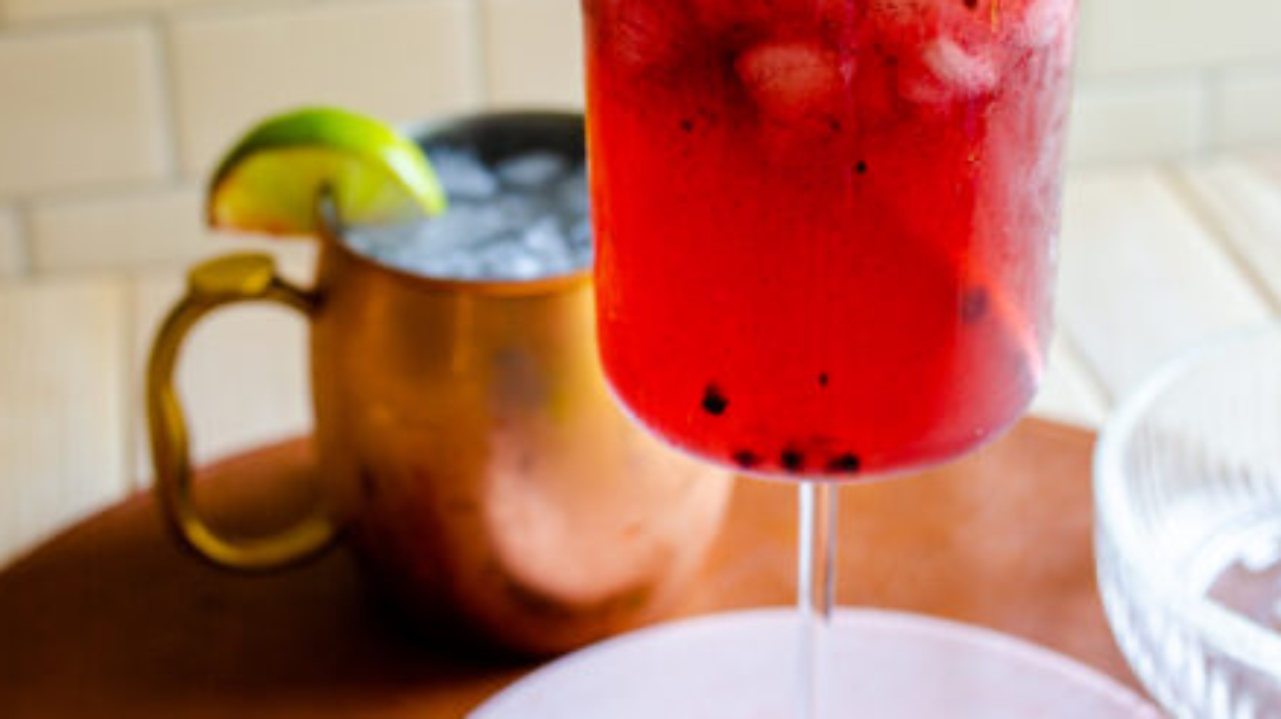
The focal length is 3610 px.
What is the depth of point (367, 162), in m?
0.738
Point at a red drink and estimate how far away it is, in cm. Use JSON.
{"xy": [817, 109], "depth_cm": 61.8}
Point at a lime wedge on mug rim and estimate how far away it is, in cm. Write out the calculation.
Pixel: (320, 168)
Edge pixels: (212, 179), (431, 168)
Apparent size = sqrt((431 - 212)**2 + (179 - 168)**2) = 219 px
Physical size ~ 4.5 cm
Distance = focal length * physical size / apparent size = 3610 * 4.5 / 219 = 74.2 cm
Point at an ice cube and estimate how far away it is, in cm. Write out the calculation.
Pixel: (791, 77)
Edge pixels: (735, 68), (840, 86)
Apparent size = sqrt((840 - 735)**2 + (86 - 68)**2) = 107 px
Physical size ~ 1.8 cm
Distance = focal length * physical size / apparent size = 3610 * 1.8 / 107 = 60.7 cm
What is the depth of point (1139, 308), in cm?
100.5
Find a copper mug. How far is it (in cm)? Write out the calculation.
Pixel: (463, 439)
Edge pixels: (194, 270), (685, 580)
Apparent size = sqrt((685 - 194)**2 + (580 - 270)**2) = 581 px
Physical size ~ 11.7 cm
Distance = focal length * physical size / apparent size = 3610 * 11.7 / 581 = 72.7 cm
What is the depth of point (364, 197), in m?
0.746
